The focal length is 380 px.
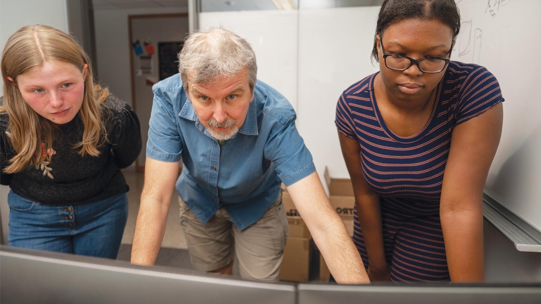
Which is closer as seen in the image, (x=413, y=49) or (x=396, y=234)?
(x=413, y=49)

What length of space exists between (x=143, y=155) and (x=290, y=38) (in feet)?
10.5

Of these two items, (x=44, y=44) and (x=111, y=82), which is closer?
(x=44, y=44)

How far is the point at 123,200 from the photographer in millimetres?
1426

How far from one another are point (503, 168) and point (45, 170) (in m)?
1.45

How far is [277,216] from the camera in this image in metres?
1.42

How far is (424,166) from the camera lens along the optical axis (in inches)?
39.6

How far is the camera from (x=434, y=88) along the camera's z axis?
97cm

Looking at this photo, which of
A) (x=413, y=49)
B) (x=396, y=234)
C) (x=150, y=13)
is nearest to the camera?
(x=413, y=49)

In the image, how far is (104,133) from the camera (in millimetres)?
1276

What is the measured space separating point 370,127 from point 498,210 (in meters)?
0.52

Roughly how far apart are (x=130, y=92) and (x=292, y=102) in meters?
3.10

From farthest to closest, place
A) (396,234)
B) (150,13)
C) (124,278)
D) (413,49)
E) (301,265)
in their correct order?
(150,13) > (301,265) > (396,234) > (413,49) > (124,278)

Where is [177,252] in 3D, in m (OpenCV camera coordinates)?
(-0.68, 0.74, 2.77)

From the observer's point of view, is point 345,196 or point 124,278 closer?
point 124,278

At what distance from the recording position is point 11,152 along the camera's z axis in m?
1.25

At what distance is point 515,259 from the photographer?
1.14 m

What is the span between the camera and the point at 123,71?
16.2 ft

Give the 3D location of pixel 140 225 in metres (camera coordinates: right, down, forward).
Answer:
(-0.35, 0.20, 1.01)

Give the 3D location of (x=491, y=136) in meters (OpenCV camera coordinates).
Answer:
(0.51, -0.04, 0.87)

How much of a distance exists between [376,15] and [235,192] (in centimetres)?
165

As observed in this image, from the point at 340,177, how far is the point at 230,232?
129 centimetres

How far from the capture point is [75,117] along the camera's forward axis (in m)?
1.25
